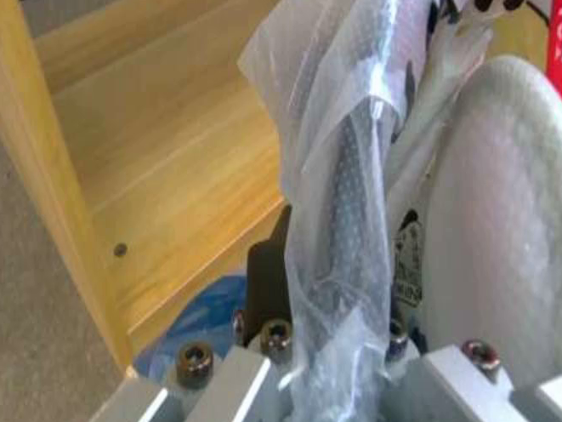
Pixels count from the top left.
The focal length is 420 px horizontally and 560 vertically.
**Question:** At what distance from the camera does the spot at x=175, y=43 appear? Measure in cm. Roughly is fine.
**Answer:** Approximately 61 centimeters.

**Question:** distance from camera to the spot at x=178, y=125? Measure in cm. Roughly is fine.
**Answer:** Approximately 53 centimeters.

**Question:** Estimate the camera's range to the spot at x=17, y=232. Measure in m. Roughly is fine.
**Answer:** Approximately 0.55 meters.

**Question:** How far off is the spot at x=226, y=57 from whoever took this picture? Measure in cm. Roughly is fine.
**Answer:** Approximately 61 centimeters.

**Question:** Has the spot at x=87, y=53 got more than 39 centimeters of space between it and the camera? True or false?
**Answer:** True.

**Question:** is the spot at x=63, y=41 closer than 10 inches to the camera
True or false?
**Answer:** False.

